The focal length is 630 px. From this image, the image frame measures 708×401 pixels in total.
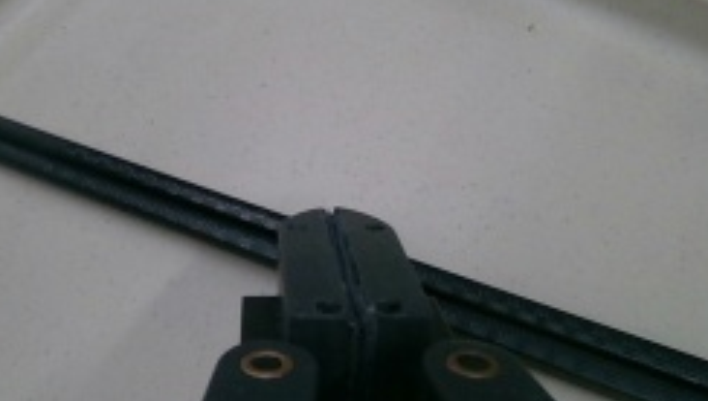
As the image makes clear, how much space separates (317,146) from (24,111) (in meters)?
0.063

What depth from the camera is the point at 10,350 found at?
0.341ft

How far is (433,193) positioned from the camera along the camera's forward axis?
0.129 metres

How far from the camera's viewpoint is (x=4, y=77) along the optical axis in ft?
0.424

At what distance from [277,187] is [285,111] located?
0.018 m

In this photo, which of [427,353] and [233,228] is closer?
[427,353]

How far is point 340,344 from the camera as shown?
0.071 m

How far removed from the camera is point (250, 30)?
0.142 m

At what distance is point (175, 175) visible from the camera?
12.4cm

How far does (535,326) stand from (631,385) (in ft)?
0.064

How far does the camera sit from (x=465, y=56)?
0.145 metres

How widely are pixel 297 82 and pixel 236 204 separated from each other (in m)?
0.033

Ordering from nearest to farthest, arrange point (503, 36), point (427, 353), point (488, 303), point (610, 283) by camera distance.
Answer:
point (427, 353) < point (488, 303) < point (610, 283) < point (503, 36)

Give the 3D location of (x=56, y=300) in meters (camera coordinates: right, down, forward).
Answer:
(-0.055, 0.018, 0.109)

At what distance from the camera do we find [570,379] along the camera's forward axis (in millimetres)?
106

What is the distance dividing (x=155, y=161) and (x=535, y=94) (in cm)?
8.2

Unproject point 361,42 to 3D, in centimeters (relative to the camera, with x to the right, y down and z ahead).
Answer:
(0.1, -3.5, 14.4)

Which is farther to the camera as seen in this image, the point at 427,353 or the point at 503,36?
the point at 503,36

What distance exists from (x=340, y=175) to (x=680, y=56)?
82mm

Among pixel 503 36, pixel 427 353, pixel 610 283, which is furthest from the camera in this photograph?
pixel 503 36

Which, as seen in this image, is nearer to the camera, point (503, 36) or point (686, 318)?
point (686, 318)

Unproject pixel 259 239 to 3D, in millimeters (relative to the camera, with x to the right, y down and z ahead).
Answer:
(-18, 7, 117)

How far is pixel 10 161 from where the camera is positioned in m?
0.119
